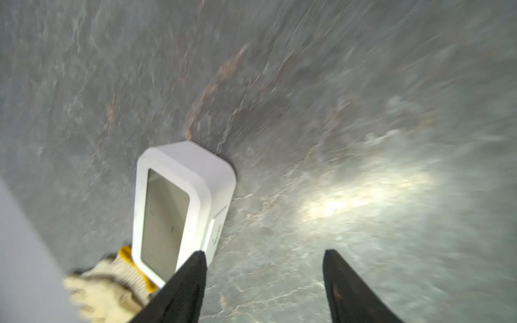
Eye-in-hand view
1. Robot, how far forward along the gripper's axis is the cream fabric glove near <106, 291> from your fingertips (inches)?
5
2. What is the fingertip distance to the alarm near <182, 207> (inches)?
3
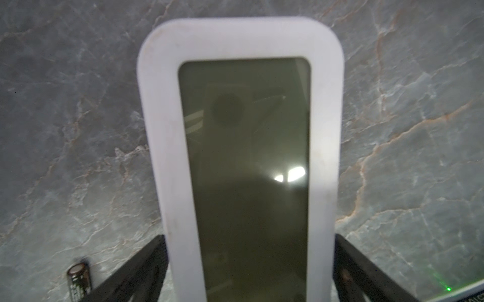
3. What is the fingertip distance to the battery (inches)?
5
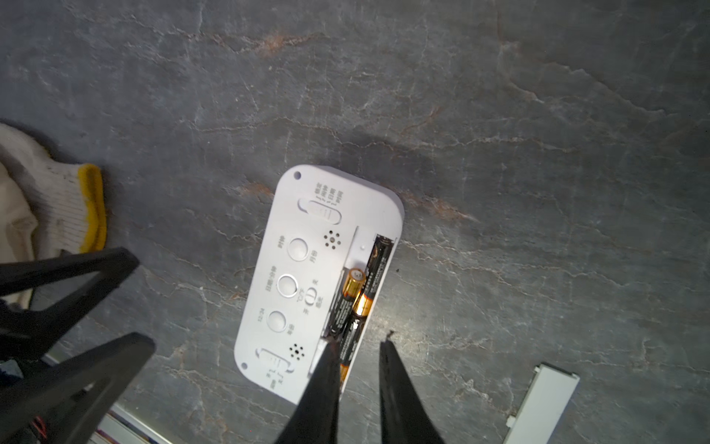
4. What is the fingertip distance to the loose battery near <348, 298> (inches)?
2
